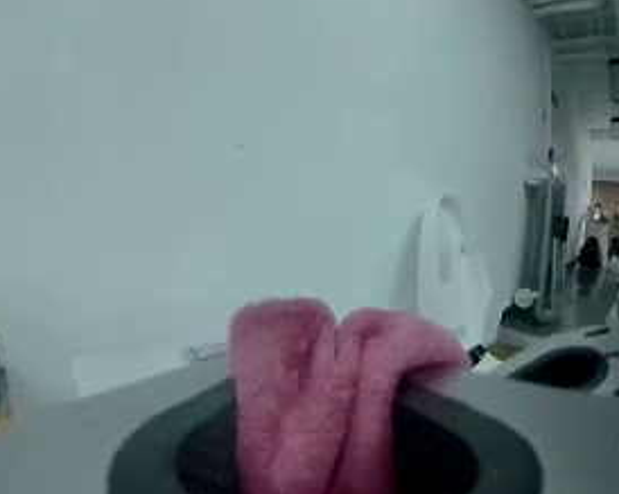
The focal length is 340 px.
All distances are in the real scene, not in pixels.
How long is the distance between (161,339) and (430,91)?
110.0 centimetres

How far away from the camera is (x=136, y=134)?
0.49 m

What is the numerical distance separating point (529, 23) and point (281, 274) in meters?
2.77

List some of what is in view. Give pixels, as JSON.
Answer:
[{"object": "cloth", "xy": [319, 427]}]

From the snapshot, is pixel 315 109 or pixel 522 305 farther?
pixel 522 305

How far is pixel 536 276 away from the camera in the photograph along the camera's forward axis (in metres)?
2.09

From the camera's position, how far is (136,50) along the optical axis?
456 millimetres

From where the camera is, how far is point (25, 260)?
0.42 m

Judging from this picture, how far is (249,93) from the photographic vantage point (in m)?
0.62

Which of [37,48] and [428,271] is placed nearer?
[37,48]

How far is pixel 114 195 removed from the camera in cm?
48.9

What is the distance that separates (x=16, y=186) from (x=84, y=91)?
0.571ft

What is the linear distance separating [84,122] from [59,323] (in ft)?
1.03

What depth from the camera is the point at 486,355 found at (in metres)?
1.14

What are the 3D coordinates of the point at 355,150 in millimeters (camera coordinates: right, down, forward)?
(122, -250, 852)

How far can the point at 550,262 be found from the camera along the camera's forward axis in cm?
199.1

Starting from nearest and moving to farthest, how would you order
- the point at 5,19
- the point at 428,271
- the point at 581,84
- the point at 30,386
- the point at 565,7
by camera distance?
the point at 5,19 < the point at 30,386 < the point at 428,271 < the point at 565,7 < the point at 581,84

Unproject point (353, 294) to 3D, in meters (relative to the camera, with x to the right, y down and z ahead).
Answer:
(0.121, 0.132, 0.948)
